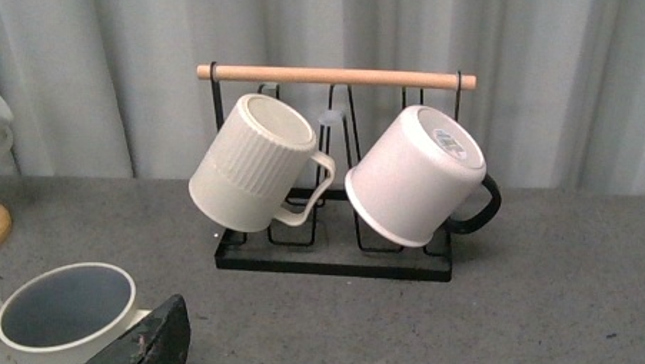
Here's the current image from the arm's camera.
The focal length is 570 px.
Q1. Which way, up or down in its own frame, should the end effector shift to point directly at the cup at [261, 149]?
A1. down

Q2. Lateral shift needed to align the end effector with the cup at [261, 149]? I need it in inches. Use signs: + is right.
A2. -3.7

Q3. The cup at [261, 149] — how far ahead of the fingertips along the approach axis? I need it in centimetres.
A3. 33.3

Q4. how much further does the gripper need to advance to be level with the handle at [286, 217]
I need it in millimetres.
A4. 359

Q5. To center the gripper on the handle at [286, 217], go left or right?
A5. left

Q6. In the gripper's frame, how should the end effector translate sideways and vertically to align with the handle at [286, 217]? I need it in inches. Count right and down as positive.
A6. (-3.2, 8.6)

